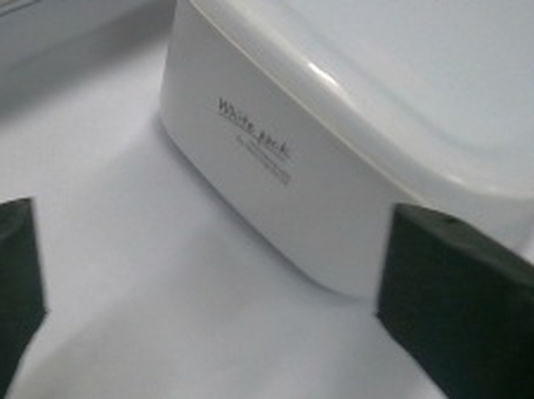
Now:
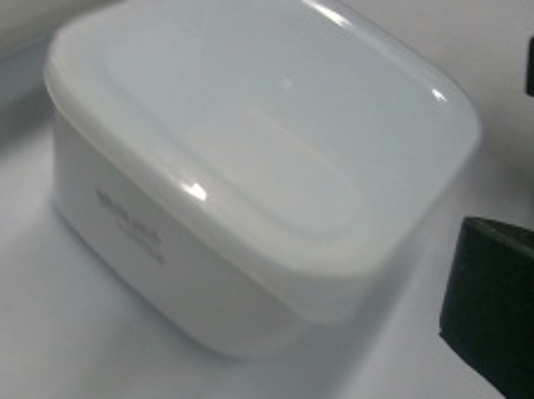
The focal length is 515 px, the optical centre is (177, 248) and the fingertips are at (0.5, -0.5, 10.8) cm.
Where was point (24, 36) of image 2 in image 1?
out of view
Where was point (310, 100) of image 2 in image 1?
[465, 12]
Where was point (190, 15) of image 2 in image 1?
out of view
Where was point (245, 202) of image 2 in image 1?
[400, 107]
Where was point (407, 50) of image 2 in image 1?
out of view
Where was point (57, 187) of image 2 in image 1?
[166, 106]
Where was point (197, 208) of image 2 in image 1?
[345, 109]
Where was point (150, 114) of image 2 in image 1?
[292, 7]
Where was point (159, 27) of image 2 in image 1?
out of view
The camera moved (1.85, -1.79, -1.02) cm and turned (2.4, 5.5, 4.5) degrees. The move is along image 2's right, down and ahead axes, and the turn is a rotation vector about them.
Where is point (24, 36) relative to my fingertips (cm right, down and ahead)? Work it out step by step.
Match in image 1: out of view, so can't triangulate
Depth by eye ≈ 23.0 cm
Right of the camera = (x − centre x) × depth ÷ focal length = (24 − 177) × 23.0 ÷ 515 = -6.8 cm
Down from the camera = (y − centre y) × depth ÷ focal length = (36 − 248) × 23.0 ÷ 515 = -9.5 cm
Offset = (right, down, depth) − fingertips = (-6.8, -9.5, 23.0) − (0.5, -0.5, 10.8) = (-7.3, -9.0, 12.2) cm
Between the fingers? no
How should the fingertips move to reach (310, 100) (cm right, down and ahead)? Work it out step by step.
Match in image 1: (465, 12)
Lens distortion: small
Corrected for the turn = (465, 12) rotated by (-2.4, -5.5, -4.5) degrees = (382, 29)
Shift in x = 382 − 310 = 72 px
Pixels from centre = 382 − 177 = 205 px
Depth = (focal length × move right − pixels from centre × move ahead) ÷ shift = (515 × 1.85 − 205 × (-1.02)) ÷ 72 = (952.75 − (-209.1)) ÷ 72 = 1161.85 ÷ 72 = 16.1 cm
Right of the camera = (x − centre x) × depth ÷ focal length = (310 − 177) × 16.1 ÷ 515 = 4.2 cm
Down from the camera = (y − centre y) × depth ÷ focal length = (100 − 248) × 16.1 ÷ 515 = -4.6 cm
Offset = (right, down, depth) − fingertips = (4.2, -4.6, 16.1) − (0.5, -0.5, 10.8) = (3.7, -4.1, 5.3) cm
Between the fingers? no
